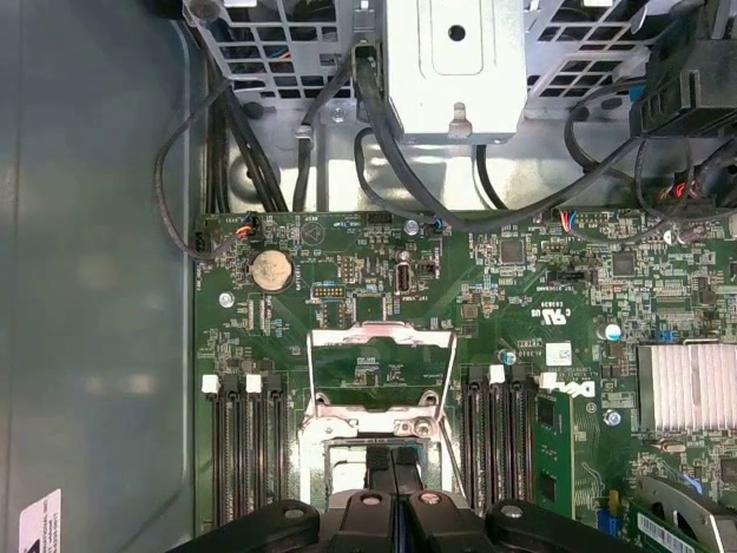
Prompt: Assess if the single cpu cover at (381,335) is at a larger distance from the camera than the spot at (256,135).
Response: No

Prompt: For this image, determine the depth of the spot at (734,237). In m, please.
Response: 0.245 m from the camera.

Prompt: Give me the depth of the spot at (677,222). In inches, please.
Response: The camera is 9.5 in from the spot at (677,222).

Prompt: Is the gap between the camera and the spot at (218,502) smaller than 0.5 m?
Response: Yes

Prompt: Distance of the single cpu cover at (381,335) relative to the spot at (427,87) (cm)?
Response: Just about 11.4 cm.

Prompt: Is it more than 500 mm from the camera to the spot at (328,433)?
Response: No

